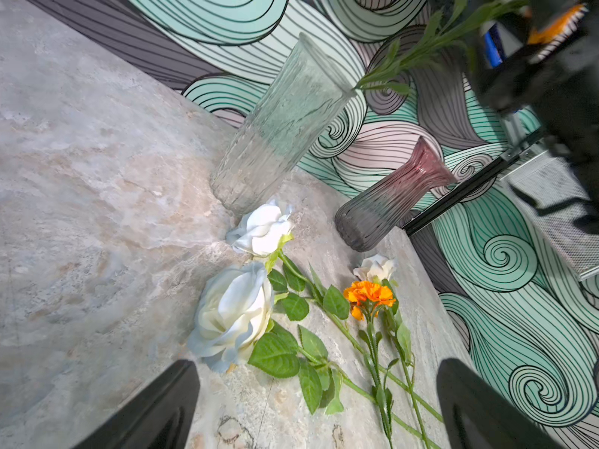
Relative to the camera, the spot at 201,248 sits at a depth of 278 millimetres.
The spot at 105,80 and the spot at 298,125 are 250 millimetres apart.
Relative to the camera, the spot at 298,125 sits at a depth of 276 millimetres.
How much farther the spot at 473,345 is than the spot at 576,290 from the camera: 121 millimetres.
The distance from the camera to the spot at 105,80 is 329 millimetres.
